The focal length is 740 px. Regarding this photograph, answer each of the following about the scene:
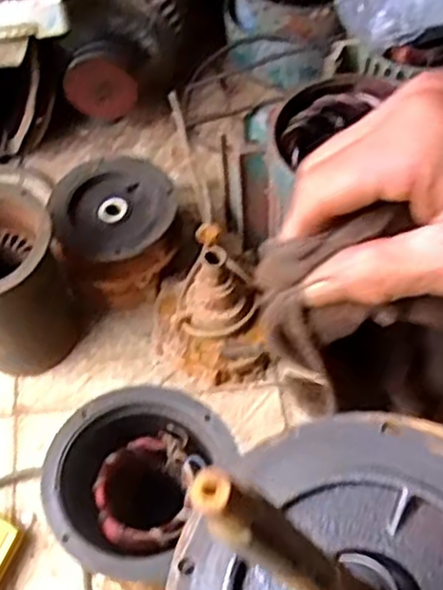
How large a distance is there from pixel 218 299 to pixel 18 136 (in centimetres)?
42.2

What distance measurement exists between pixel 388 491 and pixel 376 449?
0.016m

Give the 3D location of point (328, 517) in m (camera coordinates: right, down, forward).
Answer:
(0.040, 0.085, 0.280)

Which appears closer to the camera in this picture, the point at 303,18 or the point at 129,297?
the point at 129,297

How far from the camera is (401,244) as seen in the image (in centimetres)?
27.3

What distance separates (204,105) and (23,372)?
1.594 feet

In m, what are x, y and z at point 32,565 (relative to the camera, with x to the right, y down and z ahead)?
(-0.192, 0.277, 0.728)

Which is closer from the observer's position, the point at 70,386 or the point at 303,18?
the point at 70,386

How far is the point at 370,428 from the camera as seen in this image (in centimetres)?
29.1

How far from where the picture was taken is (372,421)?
29.2cm

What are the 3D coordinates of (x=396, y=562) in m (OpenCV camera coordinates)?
(0.063, 0.097, 0.266)

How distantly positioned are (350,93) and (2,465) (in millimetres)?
546

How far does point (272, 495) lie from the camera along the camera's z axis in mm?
290

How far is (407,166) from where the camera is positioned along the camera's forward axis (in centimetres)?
25.7

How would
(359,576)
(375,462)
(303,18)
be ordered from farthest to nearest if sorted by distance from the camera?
(303,18) → (375,462) → (359,576)

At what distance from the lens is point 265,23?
101.6cm

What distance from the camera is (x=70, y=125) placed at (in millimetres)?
1080

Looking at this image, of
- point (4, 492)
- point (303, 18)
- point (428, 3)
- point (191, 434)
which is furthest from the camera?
point (303, 18)

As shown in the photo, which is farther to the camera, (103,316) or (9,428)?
(103,316)

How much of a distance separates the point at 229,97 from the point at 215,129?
0.108m

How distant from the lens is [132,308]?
906 mm

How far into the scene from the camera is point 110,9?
953 mm

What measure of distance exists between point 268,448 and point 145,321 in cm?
60.8
